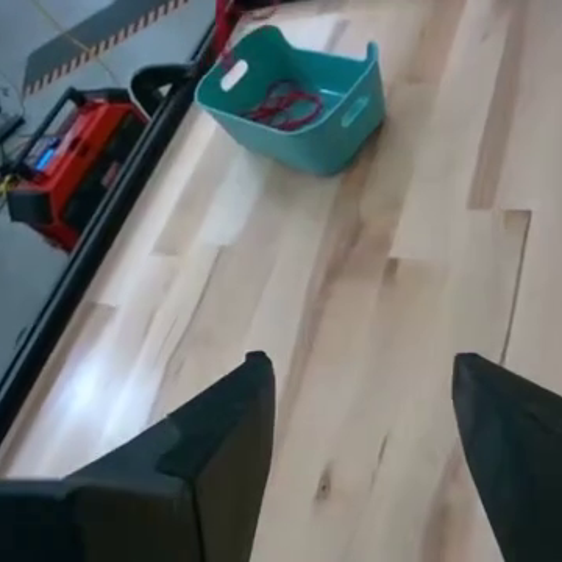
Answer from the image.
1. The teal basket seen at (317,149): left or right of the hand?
That's left.
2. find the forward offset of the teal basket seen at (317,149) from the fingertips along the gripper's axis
Something like 29.3 cm.
